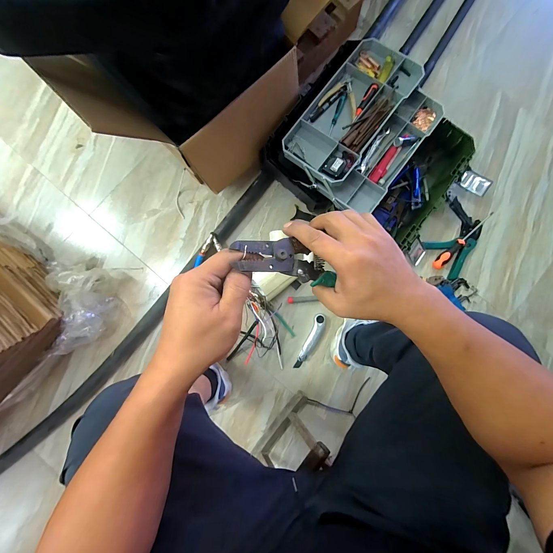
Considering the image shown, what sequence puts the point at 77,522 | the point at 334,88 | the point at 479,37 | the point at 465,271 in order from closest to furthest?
1. the point at 77,522
2. the point at 334,88
3. the point at 465,271
4. the point at 479,37

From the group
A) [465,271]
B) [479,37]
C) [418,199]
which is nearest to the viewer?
[418,199]

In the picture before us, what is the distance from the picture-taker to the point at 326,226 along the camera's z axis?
0.26 m

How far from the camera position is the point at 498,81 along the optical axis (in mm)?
886

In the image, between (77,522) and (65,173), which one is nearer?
(77,522)

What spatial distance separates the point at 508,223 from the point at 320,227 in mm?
913

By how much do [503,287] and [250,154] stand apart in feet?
2.91

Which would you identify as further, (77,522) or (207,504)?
(207,504)

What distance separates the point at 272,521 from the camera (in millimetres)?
321

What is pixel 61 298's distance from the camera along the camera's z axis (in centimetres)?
67.3

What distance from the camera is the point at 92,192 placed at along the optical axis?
0.80m

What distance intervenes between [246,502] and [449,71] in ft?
4.32

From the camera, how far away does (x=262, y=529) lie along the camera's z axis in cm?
31.5

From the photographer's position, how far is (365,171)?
0.67 m

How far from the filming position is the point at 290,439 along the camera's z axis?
0.74 m

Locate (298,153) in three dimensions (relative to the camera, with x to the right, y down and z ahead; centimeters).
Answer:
(5.7, -31.4, 63.7)

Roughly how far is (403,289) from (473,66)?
1.16 m

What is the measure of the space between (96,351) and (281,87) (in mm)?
904

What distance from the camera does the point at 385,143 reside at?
68.5 centimetres

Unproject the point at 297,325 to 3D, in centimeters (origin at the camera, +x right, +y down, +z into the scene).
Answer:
(6.4, 15.1, 76.8)

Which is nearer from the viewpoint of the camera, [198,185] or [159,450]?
[159,450]

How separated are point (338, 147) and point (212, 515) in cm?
73.1

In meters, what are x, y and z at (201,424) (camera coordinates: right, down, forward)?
(-0.111, 0.219, 0.369)
